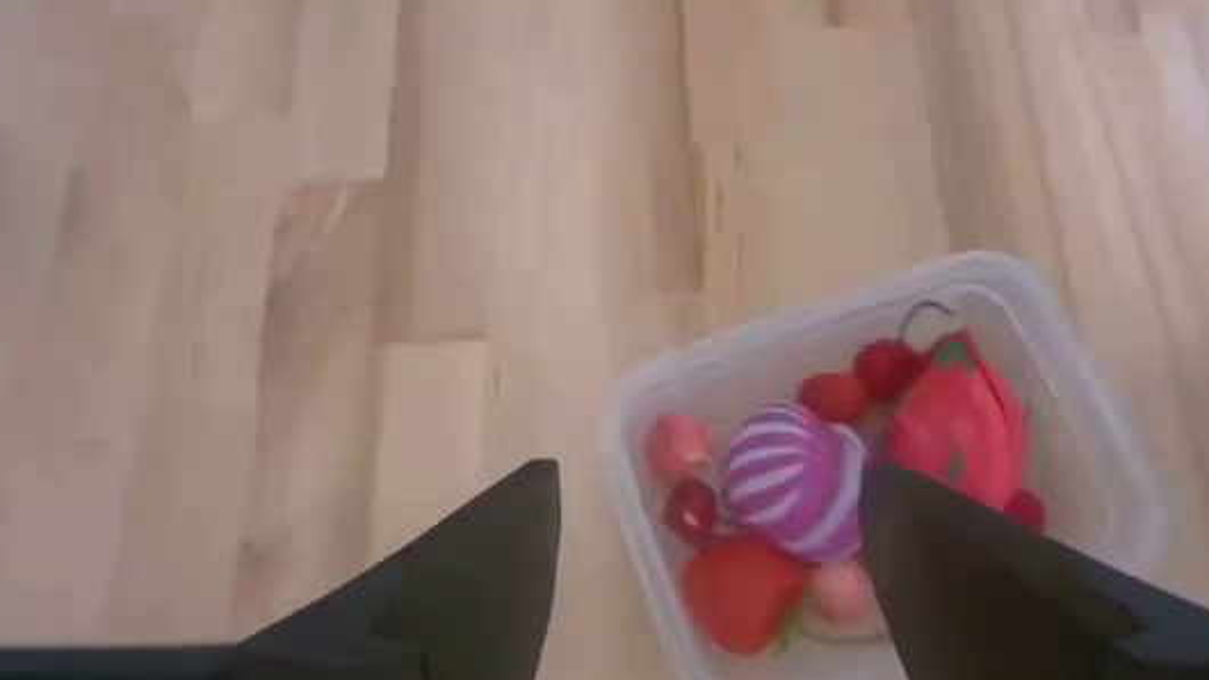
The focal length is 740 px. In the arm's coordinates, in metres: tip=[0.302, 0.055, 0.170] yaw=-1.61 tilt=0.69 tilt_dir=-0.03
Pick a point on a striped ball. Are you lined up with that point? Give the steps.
Striped ball: pixel (797, 455)
Where the gripper would land if it went straight down: (684, 559)
Error right in the image ≈ 0.038 m
Error up in the image ≈ 0.033 m
Image right, in the arm's axes = (cos(yaw), sin(yaw)) = (cos(-1.61), sin(-1.61)) = (-0.039, -0.999)
Image up, in the arm's axes = (-sin(yaw), cos(yaw)) = (0.999, -0.039)
Move = error right × image right + error up × image up = 0.038 × (-0.039, -0.999) + 0.033 × (0.999, -0.039) = (0.031, -0.039) m
Target = tip + move = (0.302, 0.055) + (0.031, -0.039) = (0.333, 0.016) m
Distance to move = √(0.031² + (-0.039)²) = 0.050 m
Lined up (within 0.02 m)? 0.050 ≥ 0.02, so no
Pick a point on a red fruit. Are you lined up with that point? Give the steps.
Red fruit: pixel (744, 580)
Where the gripper would land if it went straight down: (684, 559)
Error right in the image ≈ 0.020 m
Error up in the image ≈ -0.008 m
Image right, in the arm's axes = (cos(yaw), sin(yaw)) = (cos(-1.61), sin(-1.61)) = (-0.039, -0.999)
Image up, in the arm's axes = (-sin(yaw), cos(yaw)) = (0.999, -0.039)
Move = error right × image right + error up × image up = 0.020 × (-0.039, -0.999) + (-0.008) × (0.999, -0.039) = (-0.009, -0.020) m
Target = tip + move = (0.302, 0.055) + (-0.009, -0.020) = (0.293, 0.035) m
Distance to move = √((-0.009)² + (-0.020)²) = 0.022 m
Lined up (within 0.02 m)? 0.022 ≥ 0.02, so no
